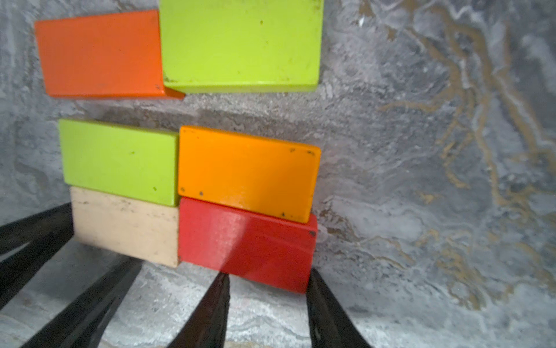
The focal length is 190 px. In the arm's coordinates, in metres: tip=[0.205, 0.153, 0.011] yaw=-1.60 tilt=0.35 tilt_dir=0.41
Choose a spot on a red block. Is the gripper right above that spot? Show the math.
Red block: at (246, 241)
Spot straight below the gripper: (272, 273)
Gap right in the picture ≈ -0.009 m
Gap up in the picture ≈ 0.025 m
Picture right, in the arm's axes = (cos(yaw), sin(yaw)) = (cos(-1.60), sin(-1.60)) = (-0.029, -1.000)
Picture up, in the arm's axes = (-sin(yaw), cos(yaw)) = (1.000, -0.029)
Move = gap right · picture right + gap up · picture up = -0.009 · (-0.029, -1.000) + 0.025 · (1.000, -0.029) = (0.025, 0.008) m
Goal = tip + move = (0.205, 0.153) + (0.025, 0.008) = (0.230, 0.161) m
Length of the move = √(0.025² + 0.008²) = 0.026 m
Lined up (within 0.02 m)? 0.026 ≥ 0.02, so no
